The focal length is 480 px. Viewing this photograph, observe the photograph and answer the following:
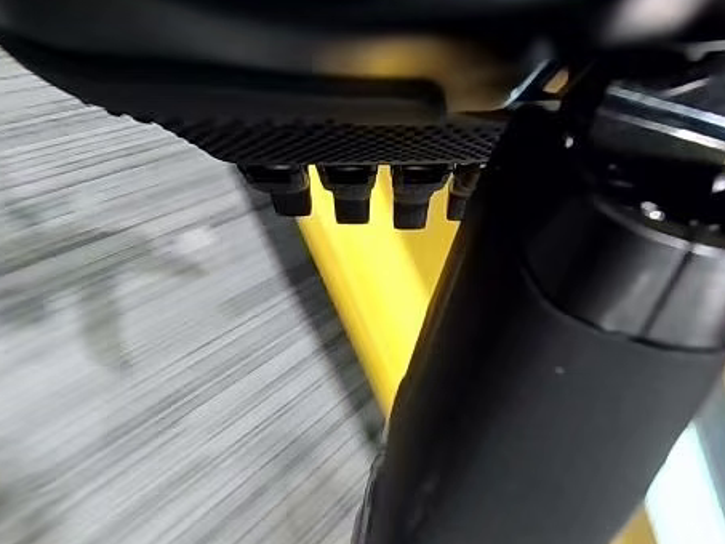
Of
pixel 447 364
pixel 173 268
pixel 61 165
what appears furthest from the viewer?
pixel 173 268

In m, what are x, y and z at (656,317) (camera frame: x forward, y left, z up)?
(0.058, -0.036, -0.006)

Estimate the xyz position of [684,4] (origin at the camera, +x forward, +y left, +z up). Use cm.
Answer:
(4.8, -3.3, 2.8)

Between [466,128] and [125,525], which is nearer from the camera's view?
[466,128]

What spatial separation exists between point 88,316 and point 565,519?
613mm

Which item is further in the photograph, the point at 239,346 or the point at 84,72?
the point at 239,346

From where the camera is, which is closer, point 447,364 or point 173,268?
point 447,364

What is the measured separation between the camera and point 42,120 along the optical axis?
566 mm

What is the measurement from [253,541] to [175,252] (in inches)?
16.29

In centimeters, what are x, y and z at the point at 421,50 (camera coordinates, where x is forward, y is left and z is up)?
(5.6, -0.7, 2.6)

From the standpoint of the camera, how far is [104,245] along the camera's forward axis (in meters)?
0.598

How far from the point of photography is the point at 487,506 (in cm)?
9.0

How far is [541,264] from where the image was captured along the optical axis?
63 millimetres

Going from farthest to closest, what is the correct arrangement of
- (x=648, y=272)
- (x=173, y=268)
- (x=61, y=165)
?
(x=173, y=268)
(x=61, y=165)
(x=648, y=272)

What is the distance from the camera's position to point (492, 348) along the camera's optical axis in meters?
0.074

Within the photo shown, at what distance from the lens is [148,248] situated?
24.74 inches

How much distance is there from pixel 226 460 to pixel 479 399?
0.671m

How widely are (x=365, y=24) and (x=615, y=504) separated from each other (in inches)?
3.30

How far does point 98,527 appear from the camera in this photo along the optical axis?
585 millimetres

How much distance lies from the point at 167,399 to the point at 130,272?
16.6 cm

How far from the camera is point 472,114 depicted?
6.6 centimetres

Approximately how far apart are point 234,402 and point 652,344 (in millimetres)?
683

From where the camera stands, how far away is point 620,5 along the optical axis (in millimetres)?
48
